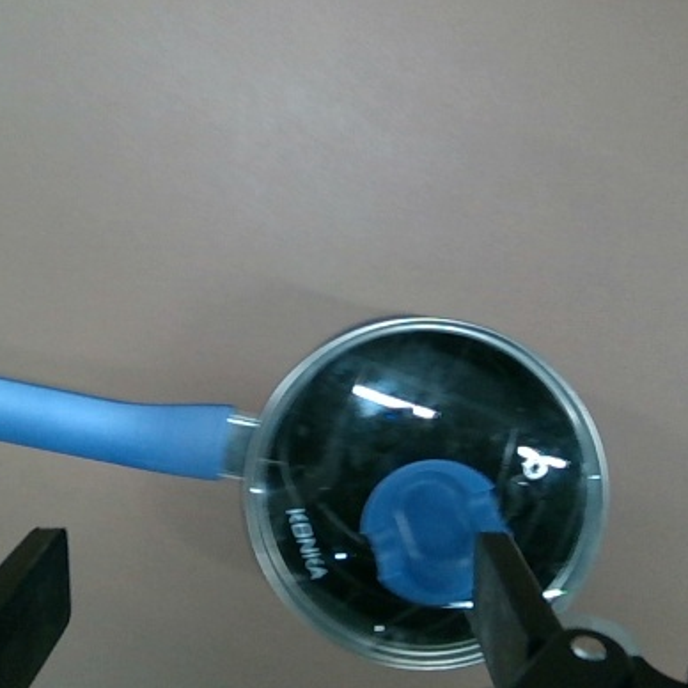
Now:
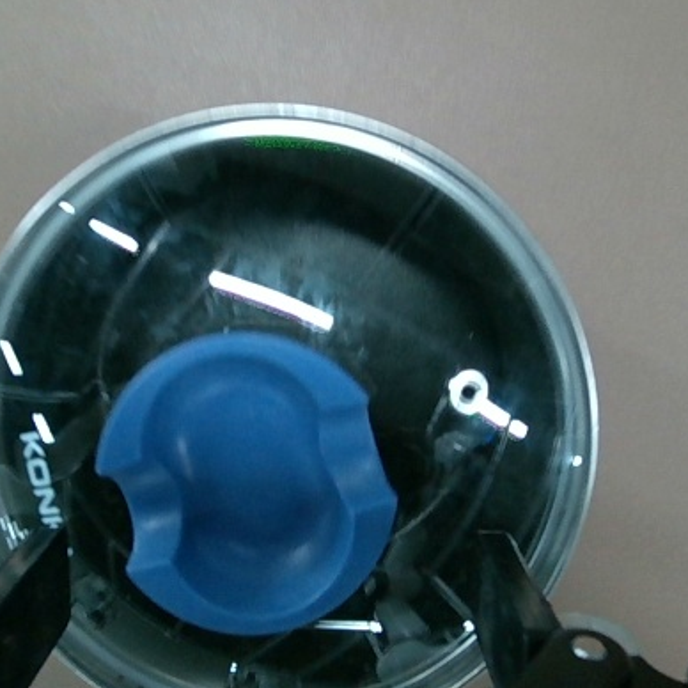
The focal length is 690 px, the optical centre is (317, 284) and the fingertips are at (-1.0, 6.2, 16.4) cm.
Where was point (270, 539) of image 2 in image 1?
[448, 557]
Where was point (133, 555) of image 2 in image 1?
[380, 571]
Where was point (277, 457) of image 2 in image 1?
[448, 516]
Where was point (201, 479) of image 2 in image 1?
[412, 531]
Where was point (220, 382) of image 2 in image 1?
[418, 483]
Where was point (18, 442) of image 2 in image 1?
[284, 514]
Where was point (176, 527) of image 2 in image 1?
[401, 555]
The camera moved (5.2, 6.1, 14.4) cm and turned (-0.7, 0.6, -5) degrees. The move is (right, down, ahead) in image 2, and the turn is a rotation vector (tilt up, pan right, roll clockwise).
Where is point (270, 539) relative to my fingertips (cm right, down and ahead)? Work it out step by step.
In image 1: (448, 557)
Lens distortion: small
With the camera's turn undone = (448, 557) rotated by (0.7, -0.6, 5) degrees = (416, 557)
Shift in x = 416 − 270 = 146 px
Pixels from centre = 416 − 317 = 99 px
Depth = (focal length × move right − pixels from centre × move ahead) / shift = (690 × 5.2 − 99 × 14.4) / 146 = (3588 − 1425.6) / 146 = 2162.4 / 146 = 14.8 cm
Right of the camera = (x − centre x) × depth / focal length = (270 − 317) × 14.8 / 690 = -1.0 cm
Down from the camera = (y − centre y) × depth / focal length = (539 − 284) × 14.8 / 690 = 5.5 cm
From the fingertips = (right, down, depth) − fingertips = (-1.0, 5.5, 14.8) − (-1.0, 6.2, 16.4) = (0.0, -0.7, -1.6) cm
Is that point where the fingertips would close? yes
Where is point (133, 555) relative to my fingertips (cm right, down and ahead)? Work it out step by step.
In image 1: (380, 571)
Lens distortion: small
With the camera's turn undone = (380, 571) rotated by (0.7, -0.6, 5) degrees = (348, 565)
Shift in x = 348 − 133 = 215 px
Pixels from centre = 348 − 317 = 31 px
Depth = (focal length × move right − pixels from centre × move ahead) / shift = (690 × 5.2 − 31 × 14.4) / 215 = (3588 − 446.4) / 215 = 3141.6 / 215 = 14.6 cm
Right of the camera = (x − centre x) × depth / focal length = (133 − 317) × 14.6 / 690 = -3.9 cm
Down from the camera = (y − centre y) × depth / focal length = (555 − 284) × 14.6 / 690 = 5.7 cm
From the fingertips = (right, down, depth) − fingertips = (-3.9, 5.7, 14.6) − (-1.0, 6.2, 16.4) = (-2.9, -0.5, -1.8) cm
Is that point where the fingertips would close? maybe
